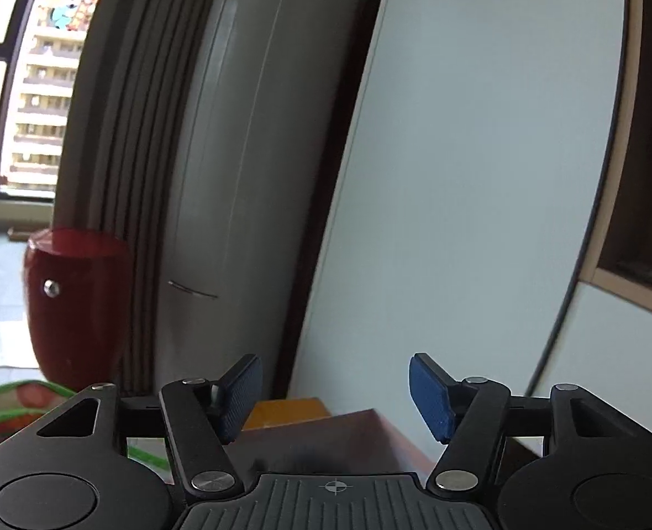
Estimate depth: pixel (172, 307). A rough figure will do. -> Estimated at 38 in.
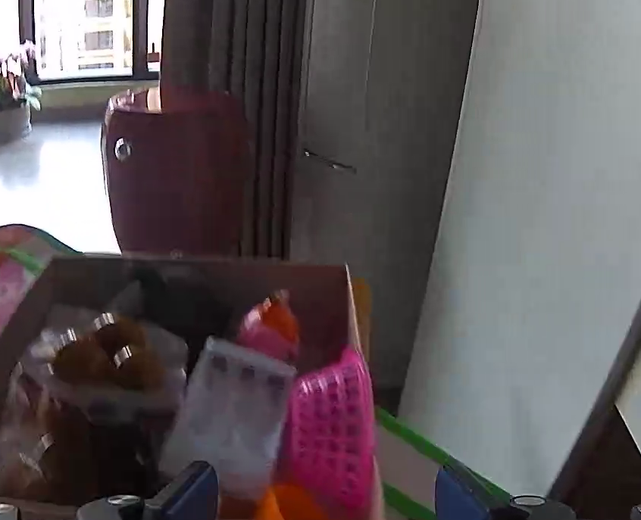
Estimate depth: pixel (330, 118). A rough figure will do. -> Estimated at 37 in.
